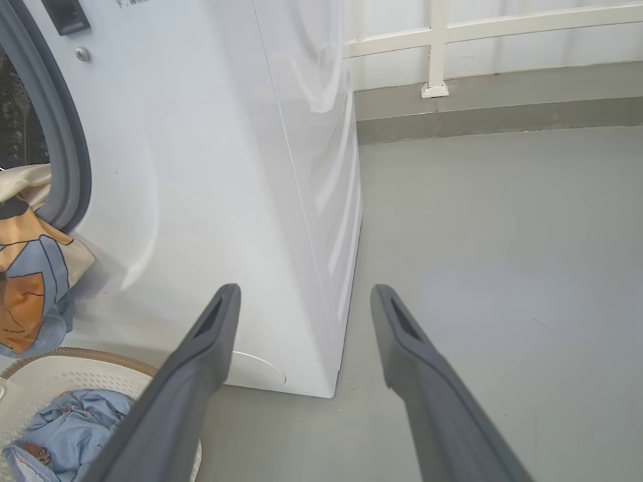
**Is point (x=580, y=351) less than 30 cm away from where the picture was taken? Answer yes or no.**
No.

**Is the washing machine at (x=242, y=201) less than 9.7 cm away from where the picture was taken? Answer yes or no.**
No.

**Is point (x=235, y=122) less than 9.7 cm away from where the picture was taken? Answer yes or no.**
No.

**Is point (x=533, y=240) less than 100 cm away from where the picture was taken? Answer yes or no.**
Yes.

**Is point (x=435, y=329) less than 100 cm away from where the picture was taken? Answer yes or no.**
Yes.

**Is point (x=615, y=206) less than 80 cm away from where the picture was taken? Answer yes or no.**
Yes.

